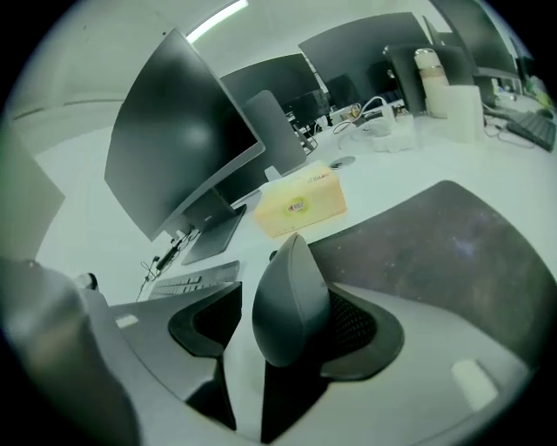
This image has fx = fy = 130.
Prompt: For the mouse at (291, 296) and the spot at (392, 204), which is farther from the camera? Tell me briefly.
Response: I'd go with the spot at (392, 204).

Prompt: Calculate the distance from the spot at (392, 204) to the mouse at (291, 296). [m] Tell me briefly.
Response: I get 0.156 m.

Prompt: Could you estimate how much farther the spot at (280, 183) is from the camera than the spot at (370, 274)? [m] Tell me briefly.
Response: Around 0.111 m, I think.

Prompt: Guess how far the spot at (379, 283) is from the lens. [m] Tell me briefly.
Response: It's roughly 0.083 m from the lens.

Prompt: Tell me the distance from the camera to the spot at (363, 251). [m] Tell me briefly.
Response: 0.111 m from the camera.

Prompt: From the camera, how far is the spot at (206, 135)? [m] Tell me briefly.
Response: I'd estimate 0.177 m.

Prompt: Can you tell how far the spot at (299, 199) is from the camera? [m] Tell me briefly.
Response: 0.158 m from the camera.

